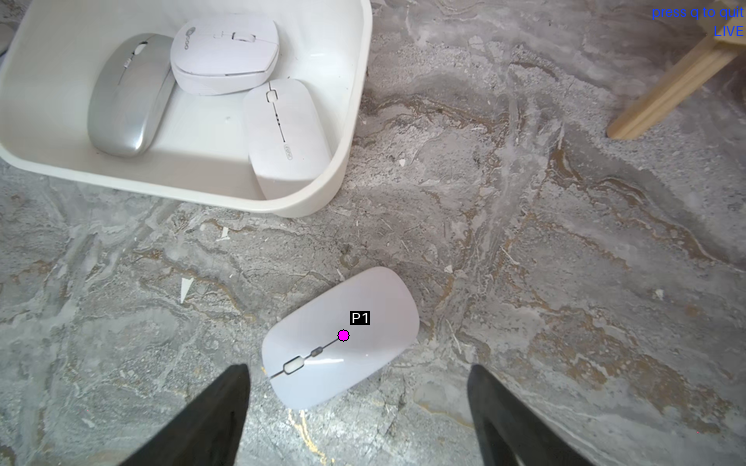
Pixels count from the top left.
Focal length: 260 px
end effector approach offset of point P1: 2.4 in.
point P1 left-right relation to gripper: Left.
